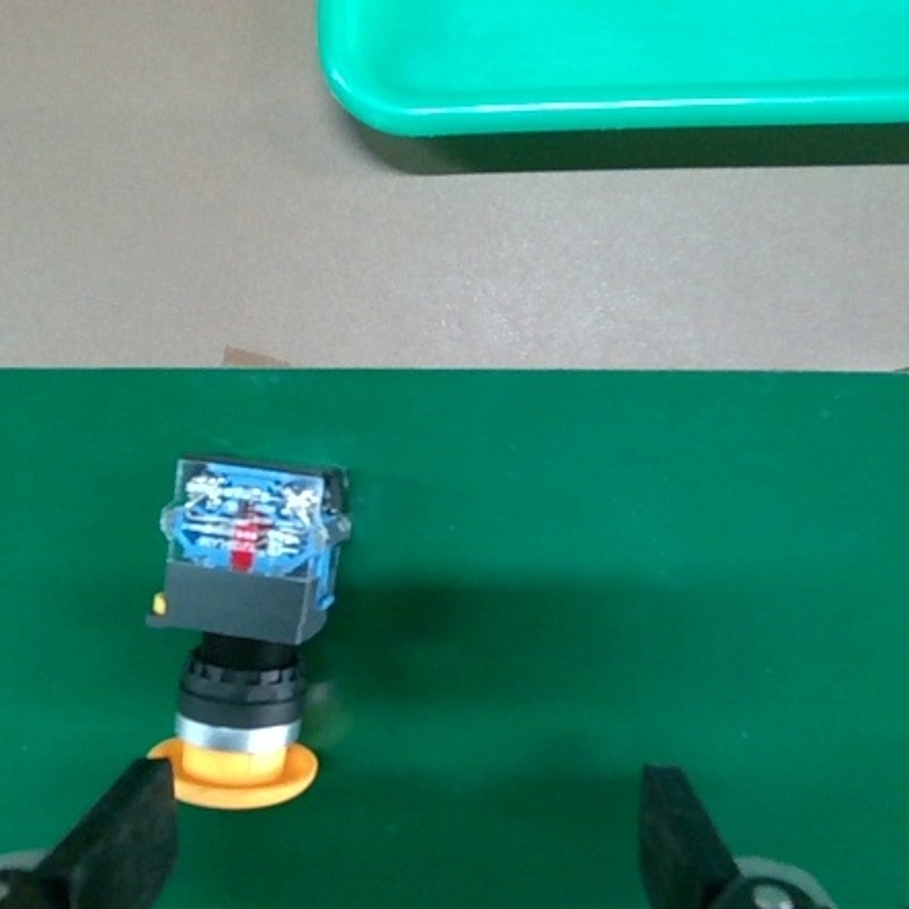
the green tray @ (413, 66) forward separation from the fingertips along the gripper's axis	12 cm
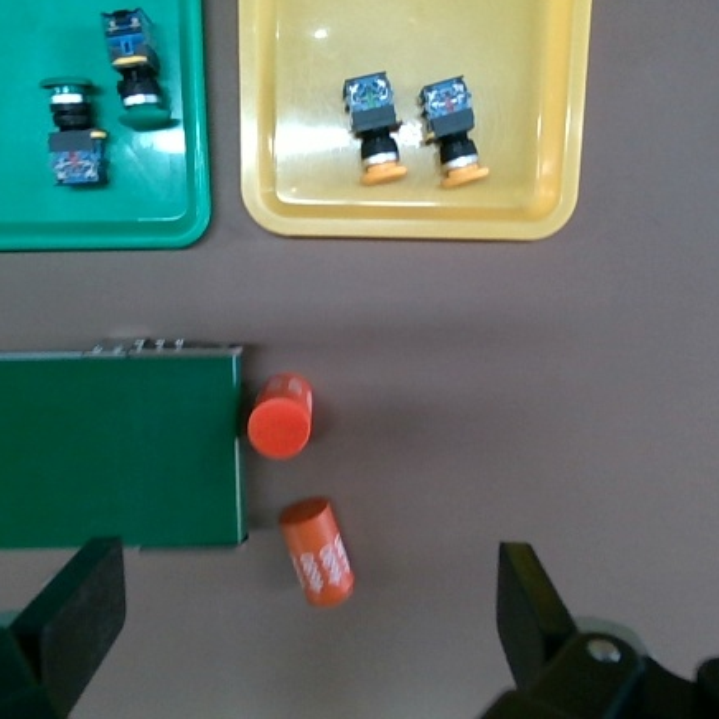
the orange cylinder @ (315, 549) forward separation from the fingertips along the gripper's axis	35 cm
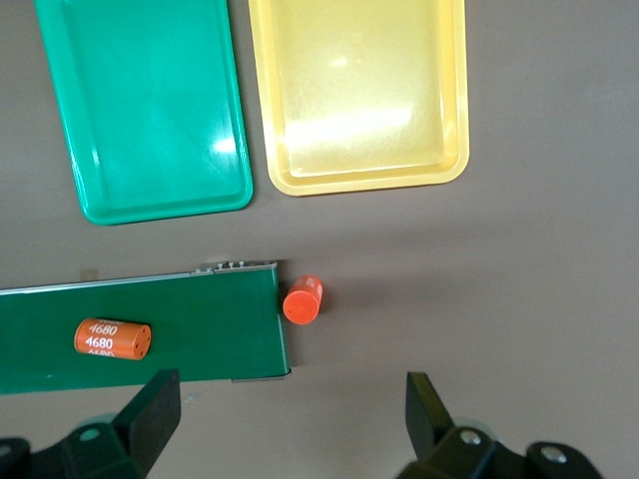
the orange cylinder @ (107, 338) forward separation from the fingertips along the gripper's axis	33 cm
